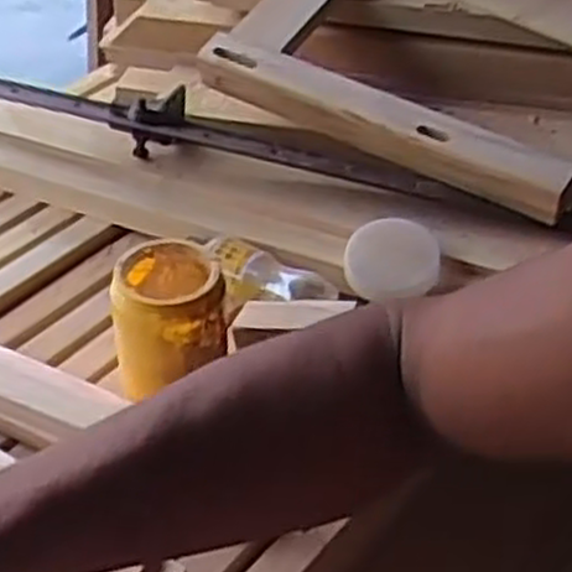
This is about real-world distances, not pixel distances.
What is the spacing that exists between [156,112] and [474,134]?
1.077ft

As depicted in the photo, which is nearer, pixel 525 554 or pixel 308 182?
pixel 525 554

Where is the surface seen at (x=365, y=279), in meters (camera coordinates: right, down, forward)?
(0.075, -0.006, 0.923)

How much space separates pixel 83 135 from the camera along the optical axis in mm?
1052

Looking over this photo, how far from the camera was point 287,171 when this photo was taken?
1.02m

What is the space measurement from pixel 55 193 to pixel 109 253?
0.09m

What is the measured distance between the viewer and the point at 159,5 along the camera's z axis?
1.25m

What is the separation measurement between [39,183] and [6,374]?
0.30 m

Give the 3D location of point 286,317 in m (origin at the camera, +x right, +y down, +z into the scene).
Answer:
(0.000, 0.028, 0.880)

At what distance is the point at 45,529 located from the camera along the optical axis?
37.9cm

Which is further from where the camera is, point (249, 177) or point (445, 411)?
point (249, 177)

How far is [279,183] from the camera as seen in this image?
3.364 feet

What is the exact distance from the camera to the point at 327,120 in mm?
1027

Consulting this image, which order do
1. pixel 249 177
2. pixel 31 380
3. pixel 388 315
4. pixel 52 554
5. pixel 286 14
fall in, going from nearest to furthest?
1. pixel 52 554
2. pixel 388 315
3. pixel 31 380
4. pixel 249 177
5. pixel 286 14

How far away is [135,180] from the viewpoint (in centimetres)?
104.3

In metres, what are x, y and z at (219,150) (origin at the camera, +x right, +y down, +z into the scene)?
(-0.069, -0.141, 1.023)

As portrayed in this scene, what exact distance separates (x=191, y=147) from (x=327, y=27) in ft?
0.81

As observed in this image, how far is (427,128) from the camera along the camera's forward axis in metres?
0.97

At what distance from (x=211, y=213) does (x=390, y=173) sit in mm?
189

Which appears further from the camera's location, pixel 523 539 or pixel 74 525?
pixel 523 539

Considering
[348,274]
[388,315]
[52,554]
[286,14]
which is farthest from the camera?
[286,14]

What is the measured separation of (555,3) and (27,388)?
701 mm

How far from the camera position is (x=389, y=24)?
1.16m
